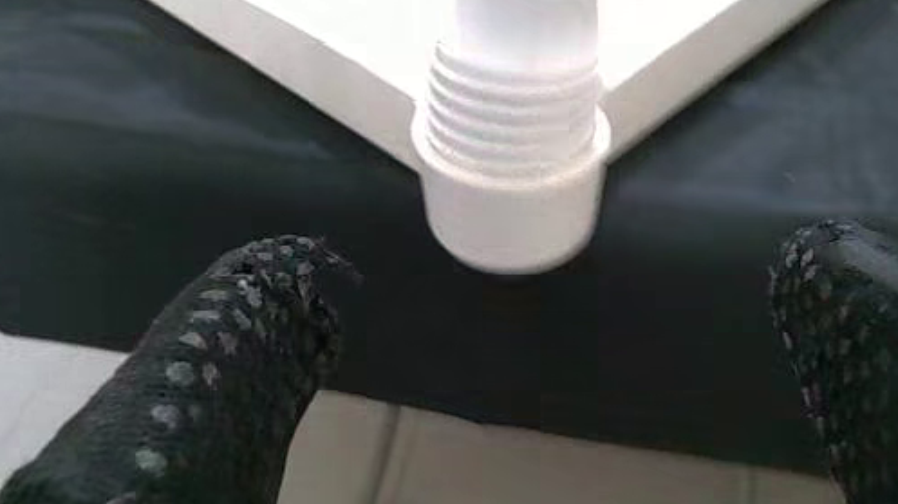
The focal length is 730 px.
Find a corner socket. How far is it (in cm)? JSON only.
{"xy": [514, 183], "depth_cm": 20.0}
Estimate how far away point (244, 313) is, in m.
0.076
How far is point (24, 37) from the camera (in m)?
0.337
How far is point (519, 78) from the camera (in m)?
0.180
